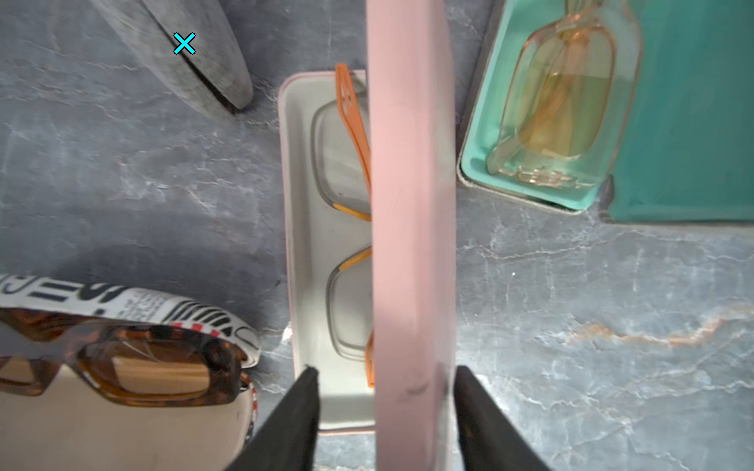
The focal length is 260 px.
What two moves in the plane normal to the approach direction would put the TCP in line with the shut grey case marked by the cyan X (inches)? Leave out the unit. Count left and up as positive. 2.5, 4.0
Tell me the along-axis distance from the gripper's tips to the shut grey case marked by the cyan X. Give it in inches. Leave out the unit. 1.6
